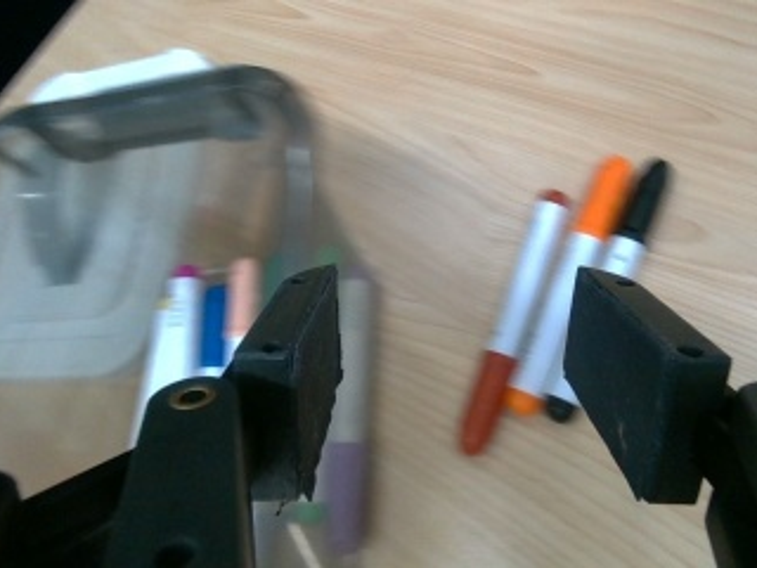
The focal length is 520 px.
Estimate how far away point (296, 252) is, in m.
0.150
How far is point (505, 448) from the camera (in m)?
0.236
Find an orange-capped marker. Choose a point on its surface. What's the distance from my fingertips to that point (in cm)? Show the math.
Where the fingertips would meet: pixel (444, 313), depth ≈ 11.2 cm
Orange-capped marker: pixel (594, 226), depth ≈ 24.4 cm
Ahead = object depth - fingertip depth = 24.4 - 11.2 = 13.2 cm
Right of the fingertips ≈ 8.2 cm
Down from the fingertips ≈ -3.4 cm
Distance = √(ahead² + right² + down²) = √(13.2² + 8.2² + (-3.4)²) = 15.9 cm
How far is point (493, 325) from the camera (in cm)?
25.7
